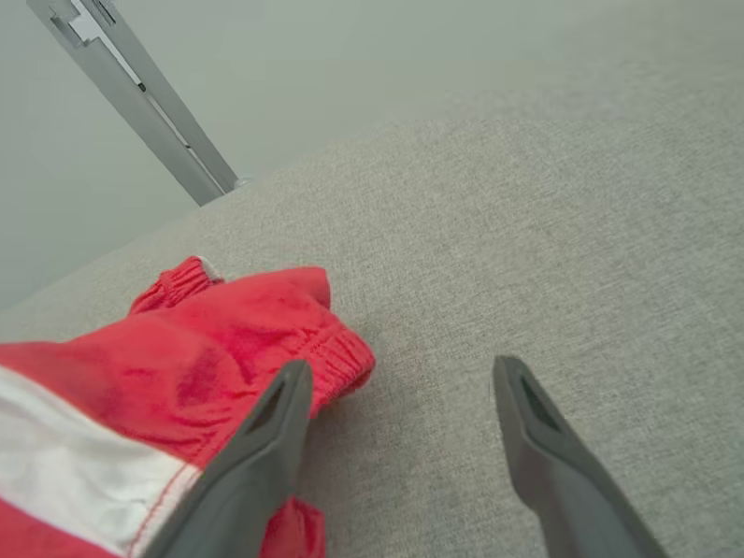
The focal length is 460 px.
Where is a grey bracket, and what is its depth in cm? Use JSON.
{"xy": [105, 48], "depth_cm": 52.5}
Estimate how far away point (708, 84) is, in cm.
22.5
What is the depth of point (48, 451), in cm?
10.2
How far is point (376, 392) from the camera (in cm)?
17.6
